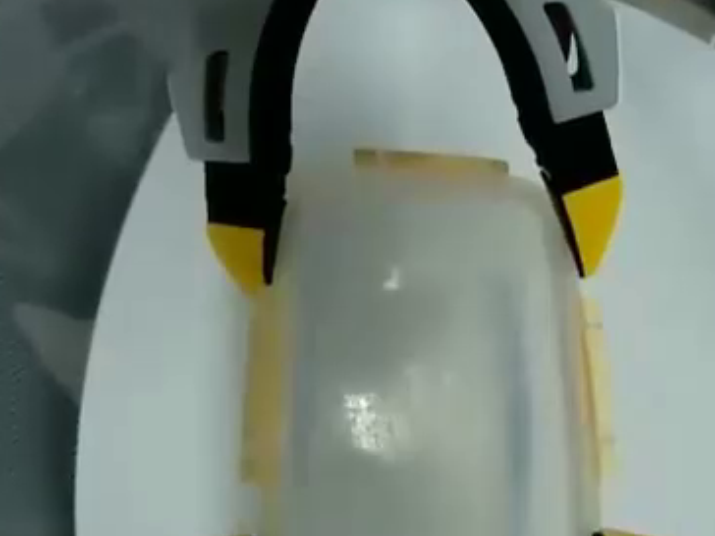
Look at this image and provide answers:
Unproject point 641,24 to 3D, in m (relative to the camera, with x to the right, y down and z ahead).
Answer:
(0.373, -0.376, 0.418)

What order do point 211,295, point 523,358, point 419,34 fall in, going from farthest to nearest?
point 419,34 > point 211,295 > point 523,358

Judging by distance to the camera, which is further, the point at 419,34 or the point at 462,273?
the point at 419,34

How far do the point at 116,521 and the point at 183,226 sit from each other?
168 millimetres

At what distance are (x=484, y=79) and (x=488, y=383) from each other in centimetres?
24.6

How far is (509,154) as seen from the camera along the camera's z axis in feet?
0.86

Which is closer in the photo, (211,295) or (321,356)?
(321,356)

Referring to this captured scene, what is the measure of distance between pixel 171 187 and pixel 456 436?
8.84 inches

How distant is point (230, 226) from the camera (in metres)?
0.14

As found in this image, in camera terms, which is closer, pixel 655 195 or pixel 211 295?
pixel 211 295

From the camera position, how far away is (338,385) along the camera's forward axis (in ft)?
0.58

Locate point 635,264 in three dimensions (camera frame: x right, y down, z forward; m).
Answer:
(0.175, -0.009, 0.224)

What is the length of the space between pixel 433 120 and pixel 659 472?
0.868 feet

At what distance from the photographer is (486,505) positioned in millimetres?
152

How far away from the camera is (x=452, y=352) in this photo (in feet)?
0.59

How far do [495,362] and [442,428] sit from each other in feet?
0.13

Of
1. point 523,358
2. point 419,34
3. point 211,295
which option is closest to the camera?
point 523,358

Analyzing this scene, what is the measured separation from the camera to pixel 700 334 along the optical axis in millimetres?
201

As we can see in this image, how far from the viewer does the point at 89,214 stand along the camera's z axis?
0.28 meters

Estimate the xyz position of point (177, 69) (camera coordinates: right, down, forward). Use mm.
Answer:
(-52, -58, 102)

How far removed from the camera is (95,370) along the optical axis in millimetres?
195

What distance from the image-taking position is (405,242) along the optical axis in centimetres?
19.7

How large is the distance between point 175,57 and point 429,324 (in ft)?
0.49
